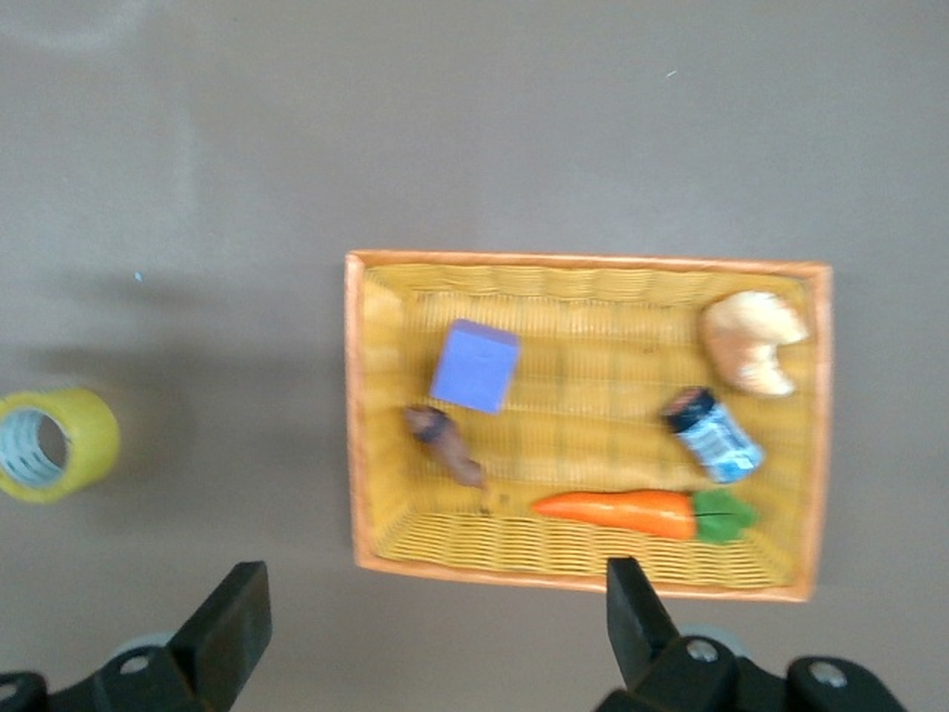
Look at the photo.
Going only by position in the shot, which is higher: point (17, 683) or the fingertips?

the fingertips

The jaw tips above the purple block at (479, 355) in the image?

no

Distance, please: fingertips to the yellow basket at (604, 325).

39.6cm

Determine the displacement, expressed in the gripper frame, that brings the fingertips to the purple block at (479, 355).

1.5cm to the right, 2.5cm up, 32.1cm forward

